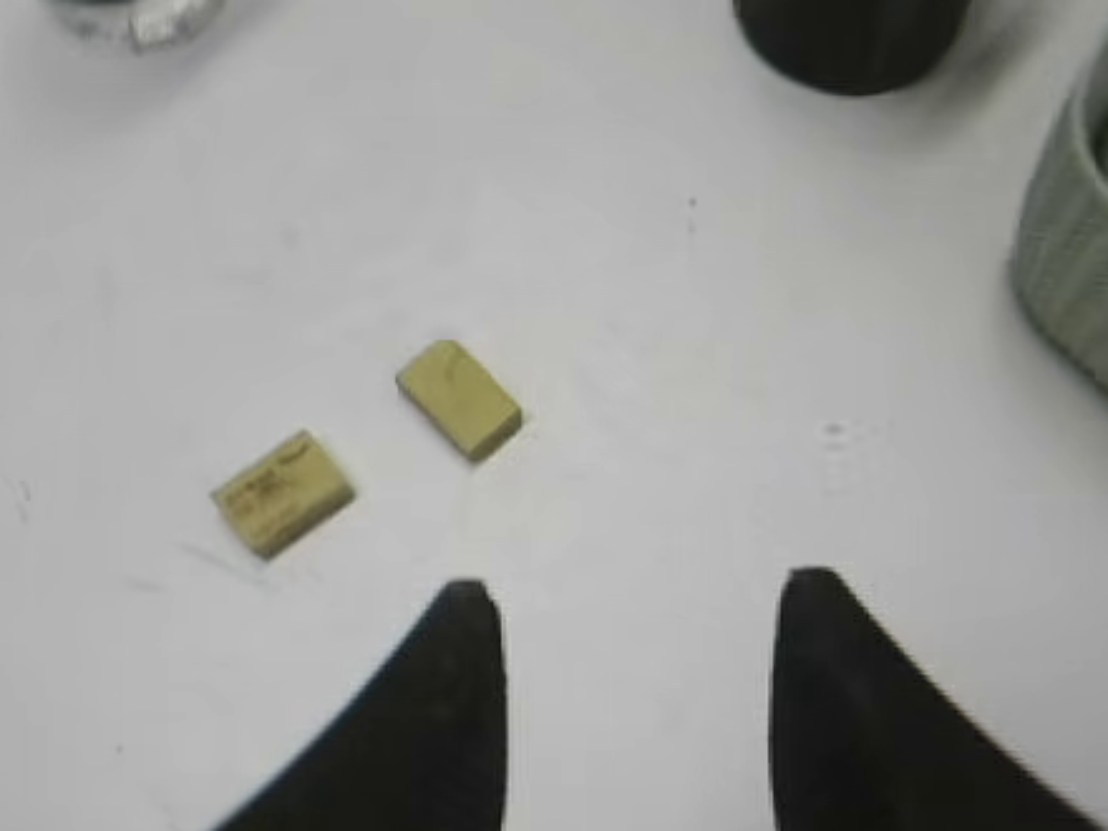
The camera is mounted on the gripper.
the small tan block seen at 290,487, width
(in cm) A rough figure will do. approx. 3 cm
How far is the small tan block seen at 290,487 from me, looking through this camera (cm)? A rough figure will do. approx. 34 cm
